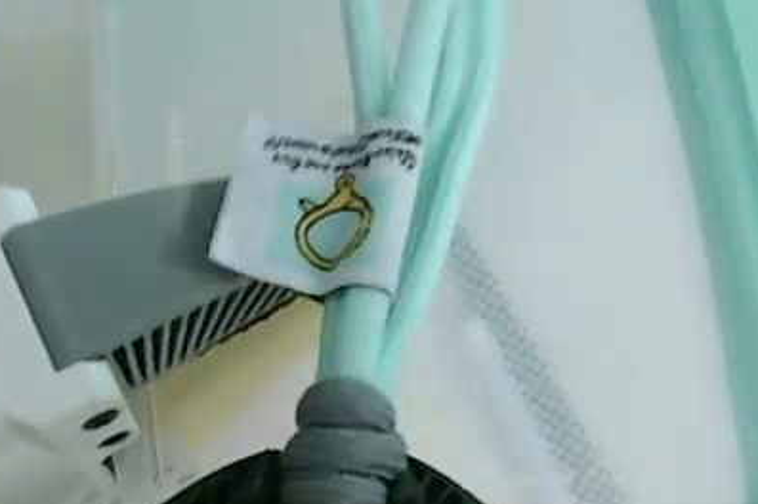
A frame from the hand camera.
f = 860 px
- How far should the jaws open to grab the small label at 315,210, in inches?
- 1.2 inches
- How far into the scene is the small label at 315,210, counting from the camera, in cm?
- 14.3 centimeters
